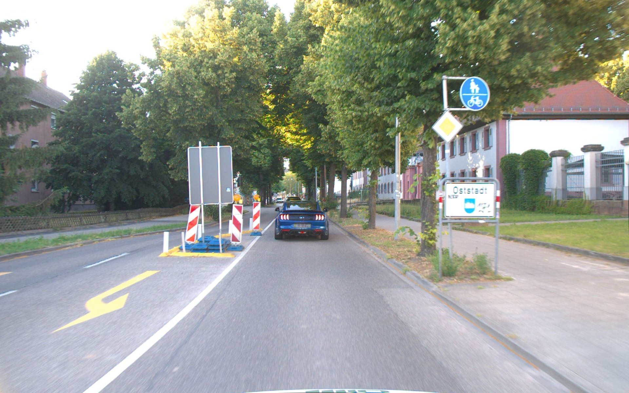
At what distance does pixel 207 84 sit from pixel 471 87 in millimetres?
24551

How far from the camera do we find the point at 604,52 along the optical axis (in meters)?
10.2

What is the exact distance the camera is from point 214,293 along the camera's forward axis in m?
8.38

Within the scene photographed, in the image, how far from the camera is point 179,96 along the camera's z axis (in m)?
30.1

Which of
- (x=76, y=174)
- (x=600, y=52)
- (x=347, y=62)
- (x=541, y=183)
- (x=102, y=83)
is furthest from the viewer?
(x=102, y=83)

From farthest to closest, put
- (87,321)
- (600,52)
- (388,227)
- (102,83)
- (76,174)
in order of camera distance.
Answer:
(102,83), (76,174), (388,227), (600,52), (87,321)

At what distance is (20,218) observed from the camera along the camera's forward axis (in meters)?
20.2

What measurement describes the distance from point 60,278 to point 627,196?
79.4ft

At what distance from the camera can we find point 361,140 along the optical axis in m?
21.2

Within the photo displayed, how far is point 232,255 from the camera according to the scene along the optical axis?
13486 mm

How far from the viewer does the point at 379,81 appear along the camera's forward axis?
446 inches

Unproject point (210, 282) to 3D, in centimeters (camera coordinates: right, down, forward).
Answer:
(-196, 152, 948)

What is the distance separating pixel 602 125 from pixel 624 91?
13035 millimetres

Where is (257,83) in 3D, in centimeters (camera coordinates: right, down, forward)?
(-385, -640, 3239)

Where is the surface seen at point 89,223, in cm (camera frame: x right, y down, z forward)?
(-1083, 134, 2489)

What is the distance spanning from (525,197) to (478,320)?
30.5 m

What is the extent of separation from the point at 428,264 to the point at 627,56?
18.9 feet

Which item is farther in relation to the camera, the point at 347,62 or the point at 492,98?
the point at 347,62

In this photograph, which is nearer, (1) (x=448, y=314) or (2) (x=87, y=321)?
(2) (x=87, y=321)

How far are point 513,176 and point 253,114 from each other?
61.8ft

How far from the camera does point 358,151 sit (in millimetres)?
21605

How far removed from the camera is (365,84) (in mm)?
12153

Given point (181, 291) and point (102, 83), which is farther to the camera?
point (102, 83)
